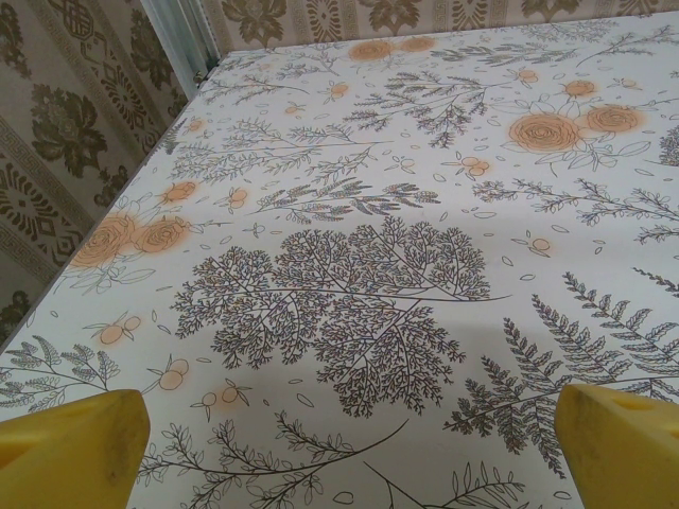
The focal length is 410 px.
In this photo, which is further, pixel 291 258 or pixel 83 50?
pixel 83 50

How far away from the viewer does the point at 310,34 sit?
0.429 m

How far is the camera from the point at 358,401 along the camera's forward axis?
16.4 cm

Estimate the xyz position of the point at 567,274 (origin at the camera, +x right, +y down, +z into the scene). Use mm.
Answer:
(101, 9, 186)

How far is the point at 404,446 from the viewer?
151mm

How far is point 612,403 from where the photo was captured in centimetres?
7.8

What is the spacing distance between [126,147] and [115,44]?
0.090 metres

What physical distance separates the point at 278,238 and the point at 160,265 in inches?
2.71

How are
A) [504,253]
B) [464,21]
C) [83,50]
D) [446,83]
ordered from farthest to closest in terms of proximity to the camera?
[464,21], [83,50], [446,83], [504,253]

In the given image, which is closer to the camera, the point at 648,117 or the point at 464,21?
the point at 648,117

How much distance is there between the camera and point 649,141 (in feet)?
0.760

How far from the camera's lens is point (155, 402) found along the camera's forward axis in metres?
0.179

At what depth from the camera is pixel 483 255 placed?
0.658 feet

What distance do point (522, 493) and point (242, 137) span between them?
0.898 feet

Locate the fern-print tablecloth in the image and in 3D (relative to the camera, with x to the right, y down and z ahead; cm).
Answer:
(350,160), at (0.5, -6.1, 26.6)

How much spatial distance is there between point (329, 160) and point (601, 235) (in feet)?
0.526

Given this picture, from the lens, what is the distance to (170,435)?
168 millimetres

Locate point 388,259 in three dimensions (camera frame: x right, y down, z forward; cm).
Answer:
(2.3, 0.2, 20.8)
